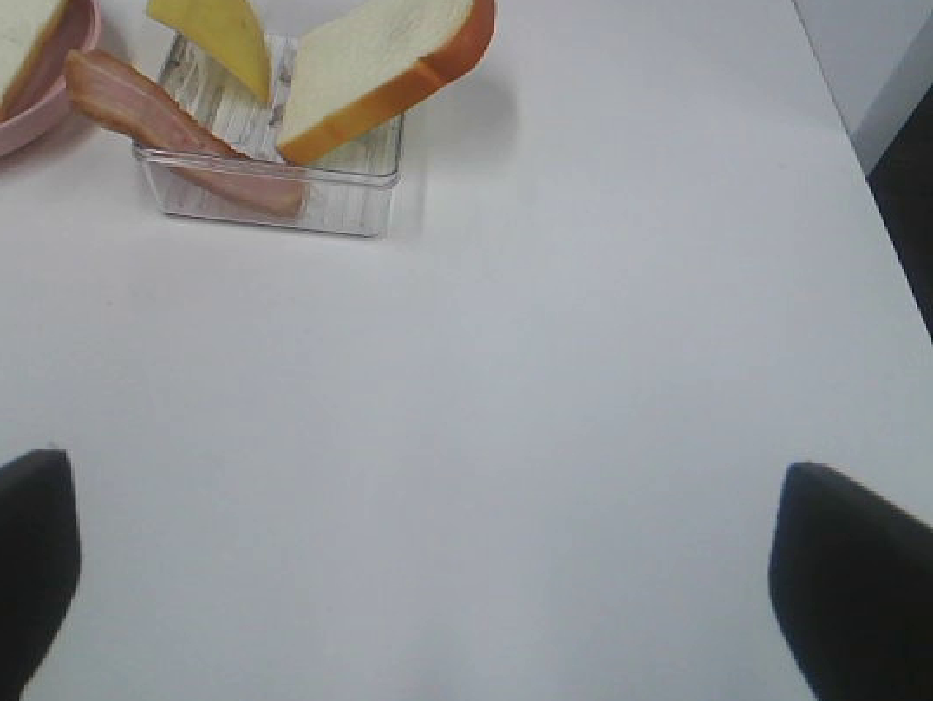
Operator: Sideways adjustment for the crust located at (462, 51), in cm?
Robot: right by 2.1 centimeters
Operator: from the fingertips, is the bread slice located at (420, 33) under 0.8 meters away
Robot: yes
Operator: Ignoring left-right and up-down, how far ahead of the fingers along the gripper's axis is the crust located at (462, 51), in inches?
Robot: around 13.3 inches
